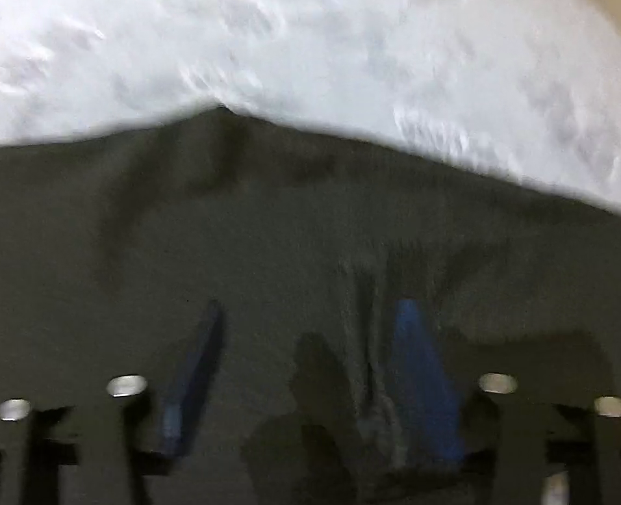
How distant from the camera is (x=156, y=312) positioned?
0.174 metres

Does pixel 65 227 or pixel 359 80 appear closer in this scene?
pixel 65 227

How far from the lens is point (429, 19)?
14.55 inches

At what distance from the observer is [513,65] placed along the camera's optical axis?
14.07 inches

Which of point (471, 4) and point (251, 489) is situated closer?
point (251, 489)

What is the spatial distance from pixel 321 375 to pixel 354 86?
0.702ft

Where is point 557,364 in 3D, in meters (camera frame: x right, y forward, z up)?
(0.139, 0.191, -0.068)

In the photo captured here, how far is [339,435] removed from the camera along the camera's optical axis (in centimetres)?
16.6

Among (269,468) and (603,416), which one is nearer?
(603,416)

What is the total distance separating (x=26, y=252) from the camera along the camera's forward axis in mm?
168

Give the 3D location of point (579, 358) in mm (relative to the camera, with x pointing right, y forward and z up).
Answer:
(160, 196, -68)

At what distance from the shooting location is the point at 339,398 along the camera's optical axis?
6.81 inches

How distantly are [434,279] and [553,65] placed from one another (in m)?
0.376

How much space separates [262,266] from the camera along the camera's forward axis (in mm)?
195

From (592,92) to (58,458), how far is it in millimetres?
564

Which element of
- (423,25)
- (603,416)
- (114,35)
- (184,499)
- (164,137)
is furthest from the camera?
(423,25)

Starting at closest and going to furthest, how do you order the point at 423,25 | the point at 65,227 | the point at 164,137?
the point at 65,227 < the point at 164,137 < the point at 423,25

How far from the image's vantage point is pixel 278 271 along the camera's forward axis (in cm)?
19.5

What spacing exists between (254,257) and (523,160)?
8.97 inches

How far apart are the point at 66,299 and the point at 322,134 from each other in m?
0.175

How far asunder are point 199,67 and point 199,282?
17.6cm

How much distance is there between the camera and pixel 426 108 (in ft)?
0.946

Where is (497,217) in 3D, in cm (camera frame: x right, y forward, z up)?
(12.2, 24.1, 2.1)
